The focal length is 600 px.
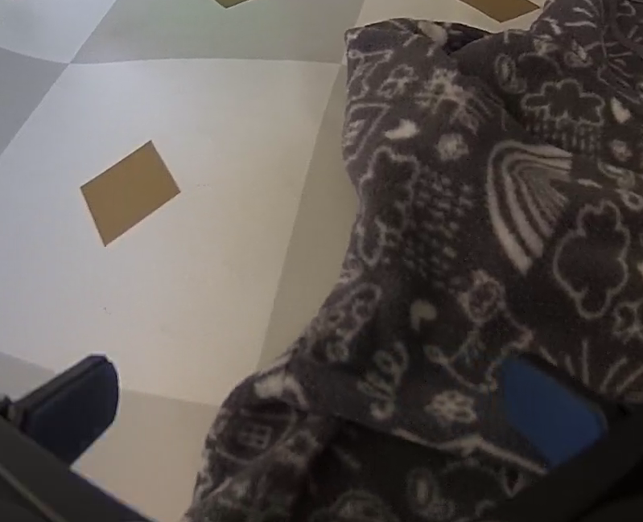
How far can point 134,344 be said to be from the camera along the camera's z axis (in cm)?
23.3

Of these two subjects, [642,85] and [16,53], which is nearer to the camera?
[642,85]

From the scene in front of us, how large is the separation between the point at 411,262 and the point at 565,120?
110 millimetres

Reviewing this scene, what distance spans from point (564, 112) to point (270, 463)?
19.1cm

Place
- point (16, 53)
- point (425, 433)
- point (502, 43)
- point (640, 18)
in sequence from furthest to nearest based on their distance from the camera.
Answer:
point (16, 53)
point (640, 18)
point (502, 43)
point (425, 433)

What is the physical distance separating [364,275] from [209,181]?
104 mm

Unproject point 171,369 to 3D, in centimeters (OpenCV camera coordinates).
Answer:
(-5.8, 4.2, 22.5)

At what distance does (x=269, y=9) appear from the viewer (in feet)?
1.172

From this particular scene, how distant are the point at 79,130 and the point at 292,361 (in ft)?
0.641

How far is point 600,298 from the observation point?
189 millimetres

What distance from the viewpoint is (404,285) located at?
0.194 meters

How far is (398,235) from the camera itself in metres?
0.199

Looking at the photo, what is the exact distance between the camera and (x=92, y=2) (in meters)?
0.373

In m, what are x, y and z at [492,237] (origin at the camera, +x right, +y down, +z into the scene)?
(0.057, -0.007, 0.195)

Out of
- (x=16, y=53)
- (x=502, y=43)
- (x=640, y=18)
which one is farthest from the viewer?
(x=16, y=53)

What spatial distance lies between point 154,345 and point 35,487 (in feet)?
0.537

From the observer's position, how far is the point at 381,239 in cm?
19.8

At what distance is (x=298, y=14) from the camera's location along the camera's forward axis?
0.350 m

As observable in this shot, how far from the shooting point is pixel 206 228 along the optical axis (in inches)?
10.19

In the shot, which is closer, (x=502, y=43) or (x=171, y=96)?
(x=502, y=43)

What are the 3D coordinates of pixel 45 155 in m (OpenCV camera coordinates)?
(-0.147, -0.054, 0.292)

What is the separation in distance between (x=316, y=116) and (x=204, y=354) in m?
0.129

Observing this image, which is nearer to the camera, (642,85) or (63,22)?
(642,85)
